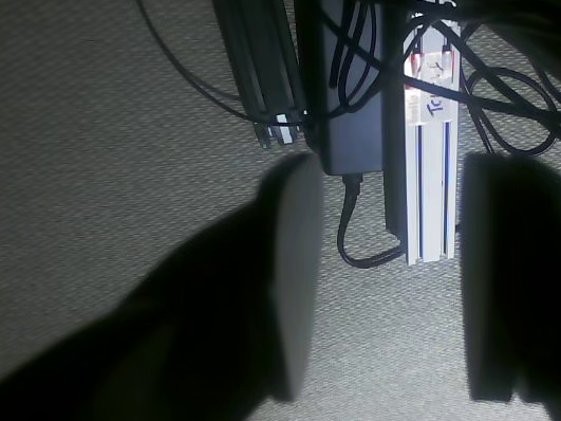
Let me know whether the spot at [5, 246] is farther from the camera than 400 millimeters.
yes
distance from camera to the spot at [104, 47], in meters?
It's 0.640 meters away.
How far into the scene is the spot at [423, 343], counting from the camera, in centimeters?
Depth: 85.0 centimeters.
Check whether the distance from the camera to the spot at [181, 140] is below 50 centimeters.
no
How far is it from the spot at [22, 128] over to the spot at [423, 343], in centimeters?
About 58.6 centimeters apart.
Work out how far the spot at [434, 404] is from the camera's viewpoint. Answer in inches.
I'd say 36.1 inches.
